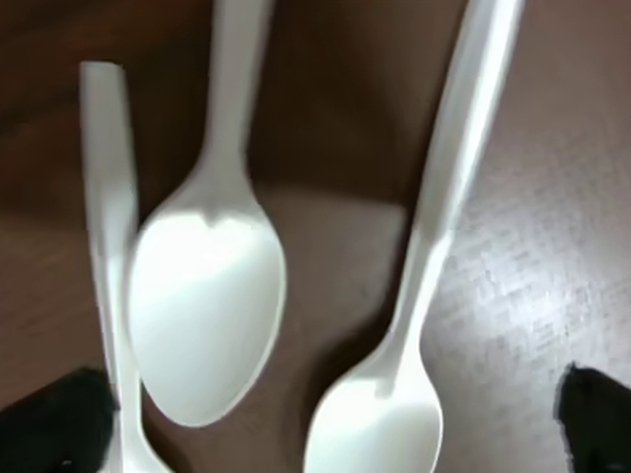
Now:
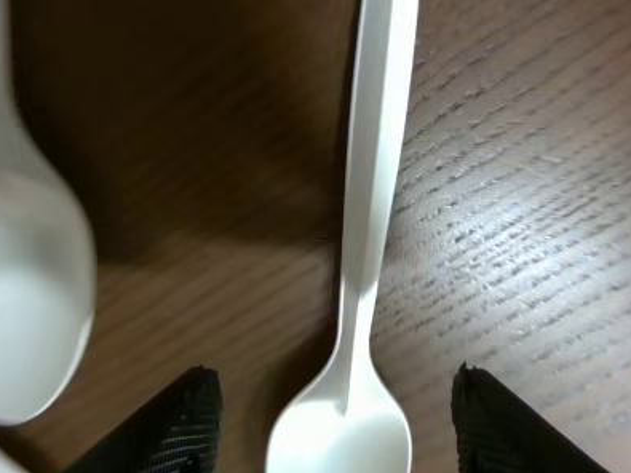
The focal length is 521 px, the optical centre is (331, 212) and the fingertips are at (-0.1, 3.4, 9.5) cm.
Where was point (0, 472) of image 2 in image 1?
[158, 471]
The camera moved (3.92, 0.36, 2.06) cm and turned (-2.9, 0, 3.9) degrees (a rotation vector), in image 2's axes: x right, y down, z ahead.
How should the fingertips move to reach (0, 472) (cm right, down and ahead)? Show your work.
Match in image 1: (158, 471)
Lens distortion: small
Without the rotation = (158, 471) rotated by (2.9, 0, -3.9) degrees = (179, 450)
Shift in x = 179 − 0 = 179 px
Pixels from centre = 179 − 331 = -152 px
Depth = (focal length × move right − pixels from centre × move ahead) ÷ shift = (521 × 3.92 − (-152) × 2.06) ÷ 179 = (2042.32 − (-313.12)) ÷ 179 = 2355.44 ÷ 179 = 13.2 cm
Right of the camera = (x − centre x) × depth ÷ focal length = (0 − 331) × 13.2 ÷ 521 = -8.4 cm
Down from the camera = (y − centre y) × depth ÷ focal length = (472 − 212) × 13.2 ÷ 521 = 6.6 cm
From the fingertips = (right, down, depth) − fingertips = (-8.4, 6.6, 13.2) − (-0.1, 3.4, 9.5) = (-8.3, 3.2, 3.7) cm
Between the fingers? no
